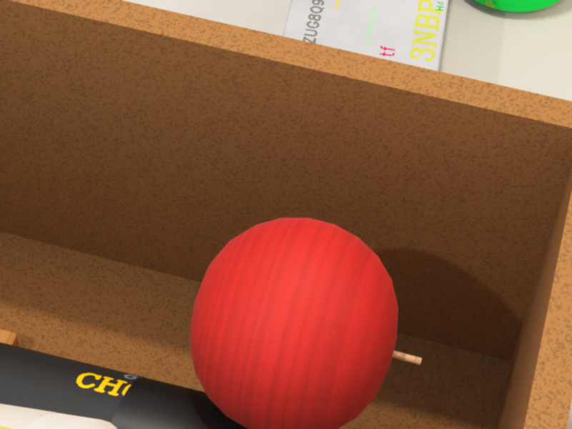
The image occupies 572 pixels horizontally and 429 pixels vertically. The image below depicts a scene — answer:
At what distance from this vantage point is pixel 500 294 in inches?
22.52

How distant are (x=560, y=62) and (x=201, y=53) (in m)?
0.29

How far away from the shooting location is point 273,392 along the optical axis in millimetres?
438

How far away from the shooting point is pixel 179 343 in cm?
61.4

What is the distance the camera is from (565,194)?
496 millimetres

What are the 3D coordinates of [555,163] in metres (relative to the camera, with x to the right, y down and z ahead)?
(0.100, -0.019, 0.494)

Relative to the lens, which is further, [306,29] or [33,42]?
[306,29]

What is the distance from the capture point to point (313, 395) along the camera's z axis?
43.8 centimetres

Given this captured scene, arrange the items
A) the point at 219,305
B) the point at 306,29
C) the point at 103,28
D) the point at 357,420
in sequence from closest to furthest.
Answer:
1. the point at 219,305
2. the point at 103,28
3. the point at 357,420
4. the point at 306,29

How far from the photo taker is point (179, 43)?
1.643 feet

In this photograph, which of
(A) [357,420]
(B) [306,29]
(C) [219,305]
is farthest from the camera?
(B) [306,29]

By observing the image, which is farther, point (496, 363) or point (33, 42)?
point (496, 363)

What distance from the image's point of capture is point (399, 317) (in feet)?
2.00

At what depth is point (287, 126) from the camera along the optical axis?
0.52 m

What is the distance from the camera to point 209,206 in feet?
1.91

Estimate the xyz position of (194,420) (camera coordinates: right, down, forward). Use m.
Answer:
(-0.032, 0.071, 0.463)

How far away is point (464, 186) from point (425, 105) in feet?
0.15

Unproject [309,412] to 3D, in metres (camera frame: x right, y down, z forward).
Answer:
(0.008, 0.066, 0.443)

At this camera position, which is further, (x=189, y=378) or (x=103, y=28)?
(x=189, y=378)

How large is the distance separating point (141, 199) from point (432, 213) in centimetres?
13.4

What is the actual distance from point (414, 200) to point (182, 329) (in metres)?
0.14

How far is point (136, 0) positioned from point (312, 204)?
0.24 meters
